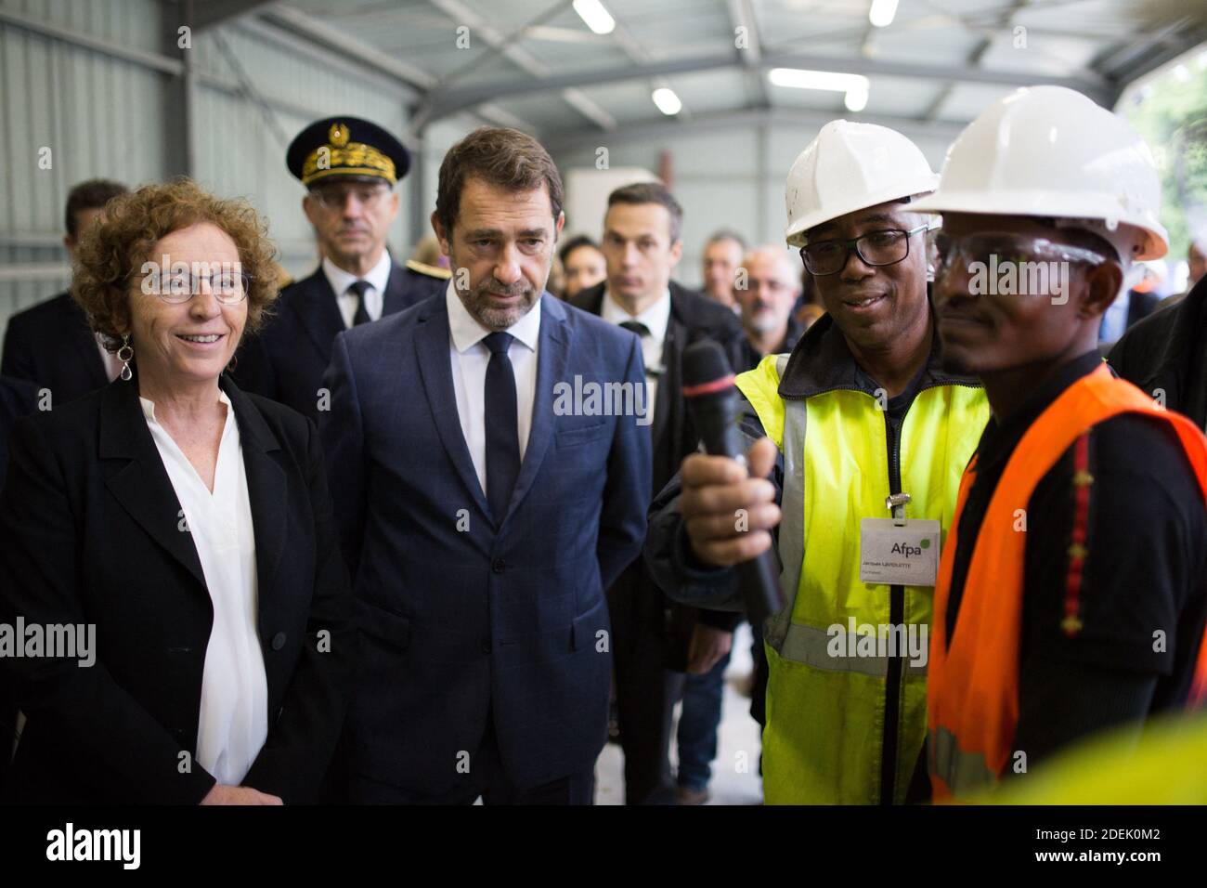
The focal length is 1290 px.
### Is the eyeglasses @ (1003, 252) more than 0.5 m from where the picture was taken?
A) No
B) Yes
B)

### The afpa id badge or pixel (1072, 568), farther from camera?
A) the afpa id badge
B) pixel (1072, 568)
A)

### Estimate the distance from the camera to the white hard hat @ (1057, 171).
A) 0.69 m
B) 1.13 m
B)

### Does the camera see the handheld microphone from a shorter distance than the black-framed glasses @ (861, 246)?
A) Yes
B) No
A)

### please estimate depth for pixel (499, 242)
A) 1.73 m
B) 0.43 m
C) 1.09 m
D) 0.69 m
A)

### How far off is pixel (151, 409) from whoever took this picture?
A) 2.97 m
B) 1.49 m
B)

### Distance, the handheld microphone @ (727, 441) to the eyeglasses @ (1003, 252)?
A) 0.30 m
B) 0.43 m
A)

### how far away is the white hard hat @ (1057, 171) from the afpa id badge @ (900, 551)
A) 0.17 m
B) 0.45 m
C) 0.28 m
B)

